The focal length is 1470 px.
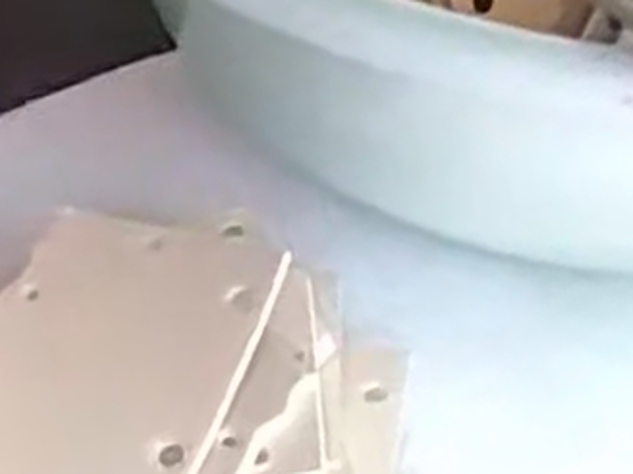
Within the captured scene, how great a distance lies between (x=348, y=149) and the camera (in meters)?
0.321

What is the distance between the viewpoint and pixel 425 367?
30.3 cm

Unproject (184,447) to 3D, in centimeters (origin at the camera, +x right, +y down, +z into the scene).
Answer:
(-2.4, 3.9, 26.9)

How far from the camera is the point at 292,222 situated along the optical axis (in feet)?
1.075

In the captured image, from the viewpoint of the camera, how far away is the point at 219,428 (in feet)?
0.894

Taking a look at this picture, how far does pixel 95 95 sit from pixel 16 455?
0.124 m

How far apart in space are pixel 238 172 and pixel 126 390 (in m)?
0.078

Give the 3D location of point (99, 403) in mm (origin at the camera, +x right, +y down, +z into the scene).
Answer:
(-41, 32, 276)

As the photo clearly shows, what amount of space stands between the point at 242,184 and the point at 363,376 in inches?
2.40

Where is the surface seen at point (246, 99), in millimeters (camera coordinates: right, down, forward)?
(-17, -32, 351)

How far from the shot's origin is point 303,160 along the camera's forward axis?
330 mm

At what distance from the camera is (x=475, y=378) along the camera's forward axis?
303mm

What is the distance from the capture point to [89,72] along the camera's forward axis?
14.59 inches

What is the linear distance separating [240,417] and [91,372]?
0.031m

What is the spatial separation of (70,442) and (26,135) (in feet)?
0.355

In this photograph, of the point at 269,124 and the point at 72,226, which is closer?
the point at 72,226

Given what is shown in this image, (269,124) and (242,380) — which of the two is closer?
(242,380)

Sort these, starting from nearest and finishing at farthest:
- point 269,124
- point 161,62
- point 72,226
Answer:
point 72,226 → point 269,124 → point 161,62

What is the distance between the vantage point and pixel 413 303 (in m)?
0.314

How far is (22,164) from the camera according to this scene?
0.345m

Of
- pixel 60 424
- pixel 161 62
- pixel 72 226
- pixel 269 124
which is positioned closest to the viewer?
pixel 60 424

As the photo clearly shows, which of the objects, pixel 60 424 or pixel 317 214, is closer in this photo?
pixel 60 424
